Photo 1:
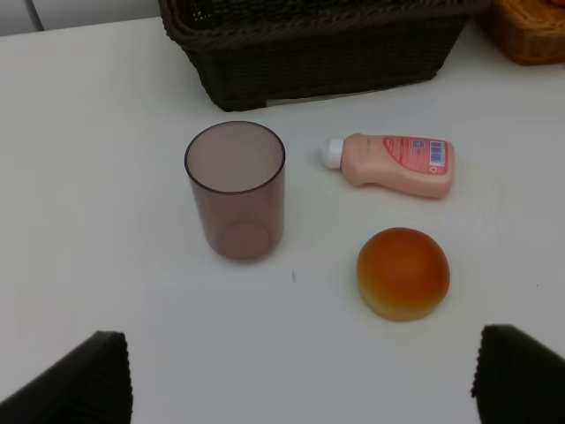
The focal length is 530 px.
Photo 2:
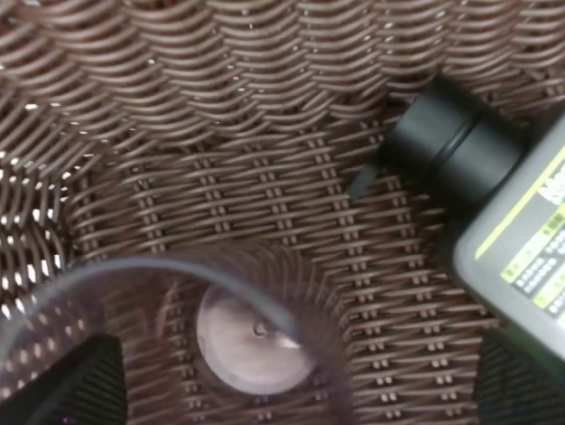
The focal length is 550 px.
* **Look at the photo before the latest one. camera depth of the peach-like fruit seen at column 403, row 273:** 0.38 metres
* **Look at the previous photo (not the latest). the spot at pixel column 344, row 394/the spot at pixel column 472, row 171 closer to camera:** the spot at pixel column 344, row 394
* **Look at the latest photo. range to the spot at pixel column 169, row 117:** 0.19 metres
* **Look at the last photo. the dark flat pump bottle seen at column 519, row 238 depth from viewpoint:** 0.14 metres
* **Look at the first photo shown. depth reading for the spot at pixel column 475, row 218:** 0.46 metres
